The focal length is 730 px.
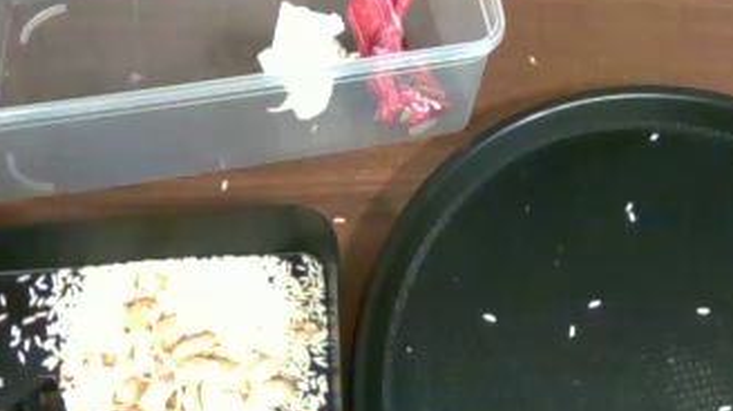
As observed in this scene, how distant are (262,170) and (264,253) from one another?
0.06 meters

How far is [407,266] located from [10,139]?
0.691 feet

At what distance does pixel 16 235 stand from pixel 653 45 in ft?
1.34

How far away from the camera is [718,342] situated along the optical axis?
0.38 m

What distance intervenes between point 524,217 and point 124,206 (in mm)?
233

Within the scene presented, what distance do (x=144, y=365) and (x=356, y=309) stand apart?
11.0 cm

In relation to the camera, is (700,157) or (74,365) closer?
(74,365)

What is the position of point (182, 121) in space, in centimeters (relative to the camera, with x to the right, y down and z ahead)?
(-9.3, -4.3, 37.8)

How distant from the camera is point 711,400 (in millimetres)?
369

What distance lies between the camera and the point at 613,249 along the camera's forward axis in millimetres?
409

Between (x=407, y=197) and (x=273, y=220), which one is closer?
(x=273, y=220)

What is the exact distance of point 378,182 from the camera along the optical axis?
0.44 metres

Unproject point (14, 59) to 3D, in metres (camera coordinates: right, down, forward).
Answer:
(-0.228, -0.096, 0.488)

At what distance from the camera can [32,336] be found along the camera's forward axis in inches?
15.73

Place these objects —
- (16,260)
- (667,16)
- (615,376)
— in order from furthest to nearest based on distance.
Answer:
(667,16) → (16,260) → (615,376)

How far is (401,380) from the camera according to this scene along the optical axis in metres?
0.38

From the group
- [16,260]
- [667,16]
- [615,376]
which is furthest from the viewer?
[667,16]

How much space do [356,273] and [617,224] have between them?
0.15m

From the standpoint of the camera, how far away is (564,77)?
47.1 cm

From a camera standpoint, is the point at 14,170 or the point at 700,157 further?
the point at 700,157

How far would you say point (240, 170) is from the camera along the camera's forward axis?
445 millimetres

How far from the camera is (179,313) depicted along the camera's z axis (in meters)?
0.39

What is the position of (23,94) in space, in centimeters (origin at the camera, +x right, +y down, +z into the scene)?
(-21.6, -7.1, 47.4)
